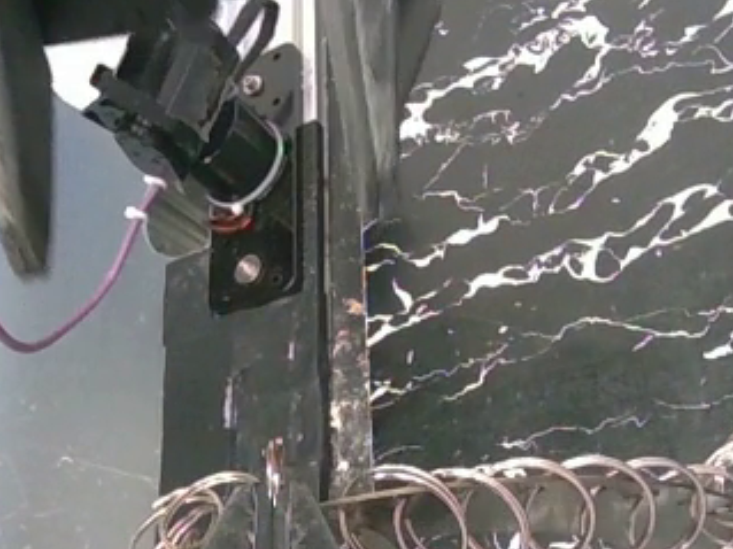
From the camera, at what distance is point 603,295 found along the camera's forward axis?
46.1cm

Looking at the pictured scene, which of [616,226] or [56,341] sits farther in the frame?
[56,341]

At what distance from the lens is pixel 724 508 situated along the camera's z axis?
15.20 inches

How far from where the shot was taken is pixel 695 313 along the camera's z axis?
1.422 feet

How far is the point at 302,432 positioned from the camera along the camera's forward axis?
522 millimetres

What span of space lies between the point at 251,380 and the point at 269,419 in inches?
1.26

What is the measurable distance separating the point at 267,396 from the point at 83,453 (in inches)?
6.18

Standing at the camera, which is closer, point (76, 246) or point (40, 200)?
point (40, 200)

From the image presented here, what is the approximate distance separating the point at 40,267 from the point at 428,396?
1.181ft

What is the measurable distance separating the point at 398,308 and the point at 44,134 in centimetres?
37.2

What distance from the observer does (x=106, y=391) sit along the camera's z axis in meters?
0.62

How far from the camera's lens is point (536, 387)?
0.46 metres

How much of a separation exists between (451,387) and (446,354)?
0.062 ft

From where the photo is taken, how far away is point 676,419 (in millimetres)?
416

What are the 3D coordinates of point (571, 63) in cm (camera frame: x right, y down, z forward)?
(11.3, -11.6, 53.1)

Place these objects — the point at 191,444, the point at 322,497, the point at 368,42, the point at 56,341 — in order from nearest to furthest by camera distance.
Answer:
the point at 368,42 → the point at 322,497 → the point at 191,444 → the point at 56,341

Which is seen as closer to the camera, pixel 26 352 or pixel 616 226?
pixel 616 226

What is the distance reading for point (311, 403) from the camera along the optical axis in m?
0.53

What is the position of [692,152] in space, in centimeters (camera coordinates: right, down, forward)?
(16.0, -5.9, 47.0)

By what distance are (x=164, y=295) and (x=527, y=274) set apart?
266mm

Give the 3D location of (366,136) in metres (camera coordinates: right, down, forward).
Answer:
(0.000, -0.021, 0.144)

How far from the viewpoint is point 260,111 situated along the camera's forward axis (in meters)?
0.64

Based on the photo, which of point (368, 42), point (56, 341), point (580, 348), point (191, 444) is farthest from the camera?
point (56, 341)
